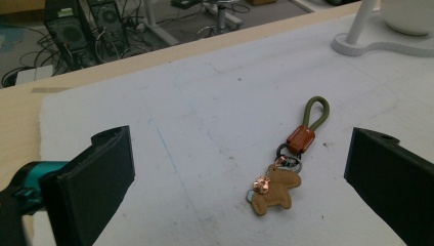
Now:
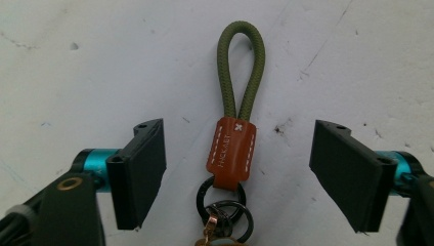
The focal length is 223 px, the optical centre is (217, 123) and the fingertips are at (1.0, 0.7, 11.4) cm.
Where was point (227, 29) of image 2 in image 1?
[314, 97]
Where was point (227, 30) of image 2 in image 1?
[312, 98]
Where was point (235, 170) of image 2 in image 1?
[300, 143]
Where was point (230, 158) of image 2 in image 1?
[300, 139]
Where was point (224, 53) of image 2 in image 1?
[309, 106]
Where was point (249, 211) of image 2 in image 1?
[301, 163]
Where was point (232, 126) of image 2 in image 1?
[305, 129]
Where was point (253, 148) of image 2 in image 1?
[311, 142]
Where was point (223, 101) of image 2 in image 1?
[303, 121]
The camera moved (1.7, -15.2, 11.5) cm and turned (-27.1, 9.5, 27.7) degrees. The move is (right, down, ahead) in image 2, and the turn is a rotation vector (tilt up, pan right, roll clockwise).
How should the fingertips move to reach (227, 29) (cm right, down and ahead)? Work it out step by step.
Same point in image 1: (314, 97)
Lens distortion: small
Corrected for the turn = (314, 97) rotated by (27.1, -9.5, -27.7) degrees = (236, -62)
Parallax in y = -62 - 29 = -91 px
Pixels from centre = -62 - 123 = -185 px
Depth = (focal length · move down - pixels from centre · move ahead) / parallax = (223 · (-15.2) - (-185) · 11.5) / (-91) = (-3389.6 - (-2127.5)) / (-91) = -1262.1 / (-91) = 13.9 cm
Right of the camera = (x - centre x) · depth / focal length = (227 - 217) · 13.9 / 223 = 0.6 cm
Down from the camera = (y - centre y) · depth / focal length = (29 - 123) · 13.9 / 223 = -5.9 cm
From the fingertips = (right, down, depth) - fingertips = (0.6, -5.9, 13.9) - (1.0, 0.7, 11.4) = (-0.4, -6.6, 2.5) cm
Between the fingers? no
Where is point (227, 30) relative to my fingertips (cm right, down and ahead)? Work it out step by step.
Same point in image 1: (312, 98)
Lens distortion: small
Corrected for the turn = (312, 98) rotated by (27.1, -9.5, -27.7) degrees = (234, -59)
Parallax in y = -59 - 30 = -89 px
Pixels from centre = -59 - 123 = -182 px
Depth = (focal length · move down - pixels from centre · move ahead) / parallax = (223 · (-15.2) - (-182) · 11.5) / (-89) = (-3389.6 - (-2093)) / (-89) = -1296.6 / (-89) = 14.6 cm
Right of the camera = (x - centre x) · depth / focal length = (227 - 217) · 14.6 / 223 = 0.7 cm
Down from the camera = (y - centre y) · depth / focal length = (30 - 123) · 14.6 / 223 = -6.1 cm
From the fingertips = (right, down, depth) - fingertips = (0.7, -6.1, 14.6) - (1.0, 0.7, 11.4) = (-0.3, -6.8, 3.2) cm
Between the fingers? no
